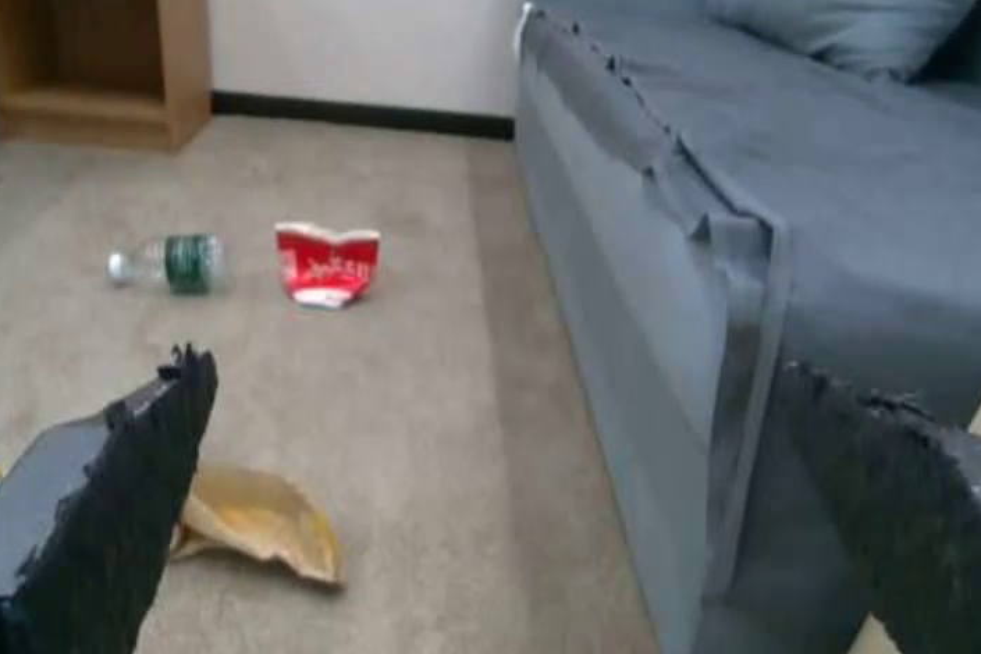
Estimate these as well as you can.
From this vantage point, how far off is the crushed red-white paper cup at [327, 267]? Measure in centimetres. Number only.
105.9
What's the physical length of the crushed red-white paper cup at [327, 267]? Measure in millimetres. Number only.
149
